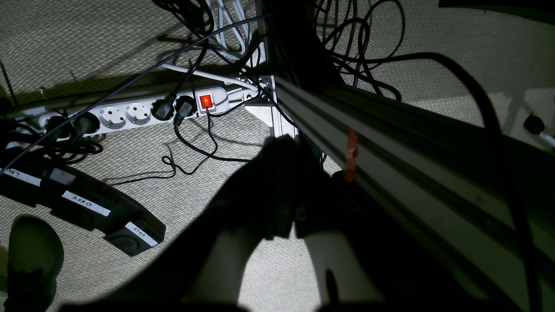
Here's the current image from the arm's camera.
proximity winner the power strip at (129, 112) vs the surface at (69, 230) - The power strip at (129, 112).
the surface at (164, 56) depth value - 47.0 cm.
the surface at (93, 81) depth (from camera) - 46.2 cm.
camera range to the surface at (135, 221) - 57.2 cm.
